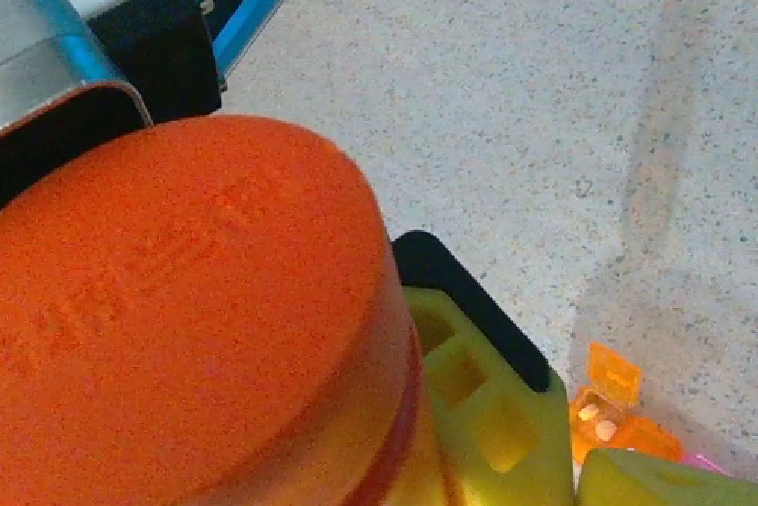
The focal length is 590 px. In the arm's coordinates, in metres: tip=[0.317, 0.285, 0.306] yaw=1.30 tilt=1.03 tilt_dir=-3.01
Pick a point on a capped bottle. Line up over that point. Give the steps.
Capped bottle: pixel (161, 362)
Where the gripper would land: (321, 480)
Gap right in the image ≈ 0.017 m (as if seen from straight overhead; perspective puts the point's pixel left of the landing spot)
Gap up in the image ≈ 0.004 m
Image right, in the arm's axes = (cos(yaw), sin(yaw)) = (cos(1.30), sin(1.30)) = (0.267, 0.964)
Image up, in the arm's axes = (-sin(yaw), cos(yaw)) = (-0.964, 0.267)
Move = gap right × image right + gap up × image up = 0.017 × (0.267, 0.964) + 0.004 × (-0.964, 0.267) = (0.001, 0.017) m
Target = tip + move = (0.317, 0.285) + (0.001, 0.017) = (0.318, 0.302) m
Length of the move = √(0.001² + 0.017²) = 0.017 m
Lined up already (within 0.02 m)? 0.017 < 0.02, so yes
